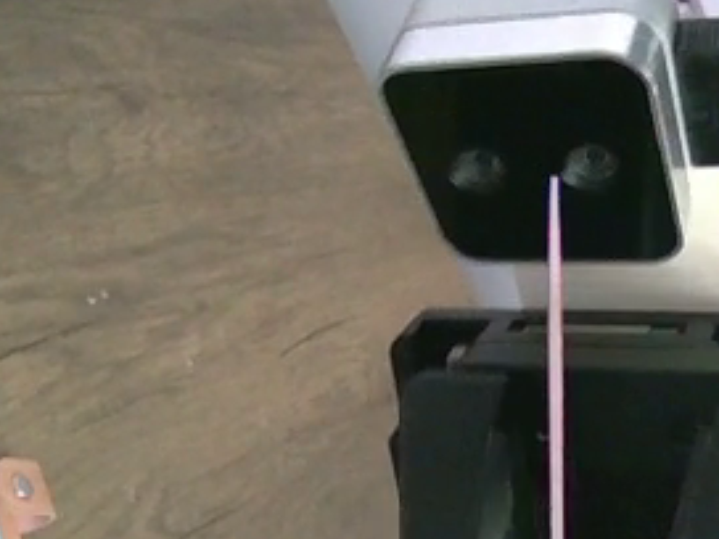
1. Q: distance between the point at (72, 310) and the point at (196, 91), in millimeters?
185
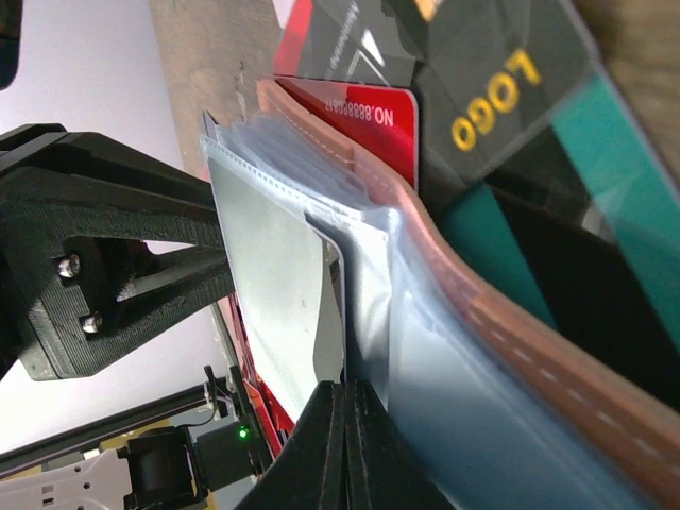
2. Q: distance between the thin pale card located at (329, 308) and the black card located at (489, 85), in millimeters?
51
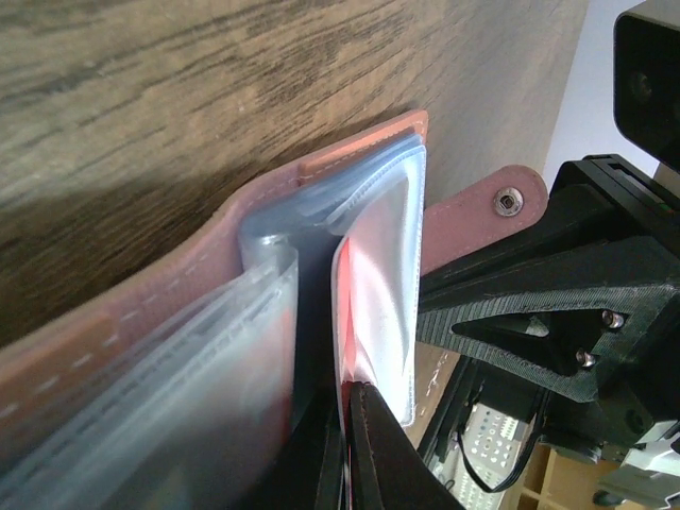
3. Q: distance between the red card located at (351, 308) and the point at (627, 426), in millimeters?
99
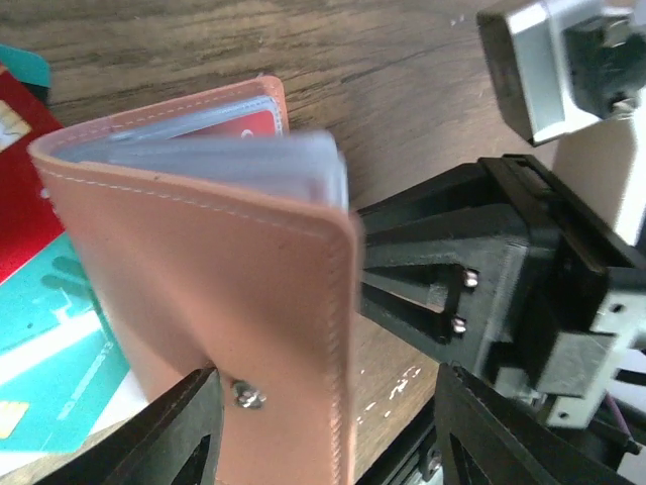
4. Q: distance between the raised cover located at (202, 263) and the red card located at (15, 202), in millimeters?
54
